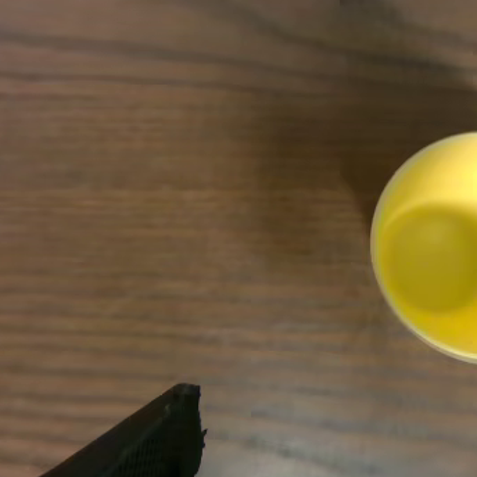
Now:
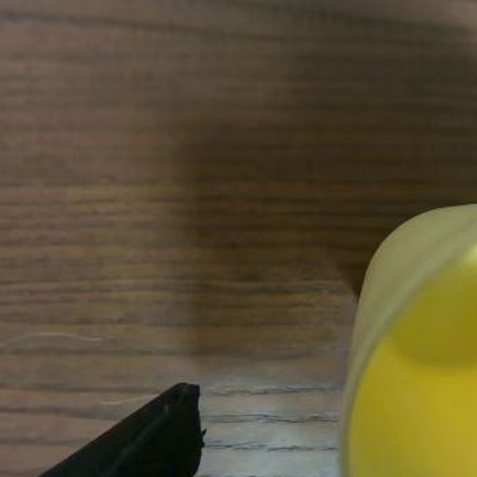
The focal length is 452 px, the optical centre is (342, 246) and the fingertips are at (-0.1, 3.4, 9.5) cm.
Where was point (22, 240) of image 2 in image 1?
[157, 225]
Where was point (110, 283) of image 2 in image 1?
[211, 254]
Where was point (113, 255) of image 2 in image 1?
[214, 235]
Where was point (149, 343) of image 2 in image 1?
[237, 293]
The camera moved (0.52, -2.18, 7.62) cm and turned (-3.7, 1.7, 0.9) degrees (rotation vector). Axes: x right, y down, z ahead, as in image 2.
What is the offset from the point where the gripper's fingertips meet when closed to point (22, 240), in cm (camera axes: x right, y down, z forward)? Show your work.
In image 1: (157, 225)
Lens distortion: small
Corrected for the turn = (157, 225) rotated by (3.7, -1.7, -0.9) degrees = (140, 198)
Parallax in x = 140 - 22 = 118 px
Pixels from centre = 140 - 342 = -202 px
Depth = (focal length · move right - pixels from centre · move ahead) / parallax = (452 · 0.52 - (-202) · 7.62) / 118 = (235.04 - (-1539.24)) / 118 = 1774.28 / 118 = 15.0 cm
Right of the camera = (x - centre x) · depth / focal length = (22 - 342) · 15.0 / 452 = -10.6 cm
Down from the camera = (y - centre y) · depth / focal length = (240 - 246) · 15.0 / 452 = -0.2 cm
From the fingertips = (right, down, depth) - fingertips = (-10.6, -0.2, 15.0) - (-0.1, 3.4, 9.5) = (-10.5, -3.6, 5.5) cm
Would the fingertips close on that exact spot? no
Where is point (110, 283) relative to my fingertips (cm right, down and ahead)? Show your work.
In image 1: (211, 254)
Lens distortion: small
Corrected for the turn = (211, 254) rotated by (3.7, -1.7, -0.9) degrees = (196, 227)
Parallax in x = 196 - 110 = 86 px
Pixels from centre = 196 - 342 = -146 px
Depth = (focal length · move right - pixels from centre · move ahead) / parallax = (452 · 0.52 - (-146) · 7.62) / 86 = (235.04 - (-1112.52)) / 86 = 1347.56 / 86 = 15.7 cm
Right of the camera = (x - centre x) · depth / focal length = (110 - 342) · 15.7 / 452 = -8.1 cm
Down from the camera = (y - centre y) · depth / focal length = (283 - 246) · 15.7 / 452 = 1.3 cm
From the fingertips = (right, down, depth) - fingertips = (-8.1, 1.3, 15.7) - (-0.1, 3.4, 9.5) = (-8.0, -2.1, 6.2) cm
Would the fingertips close on that exact spot? no
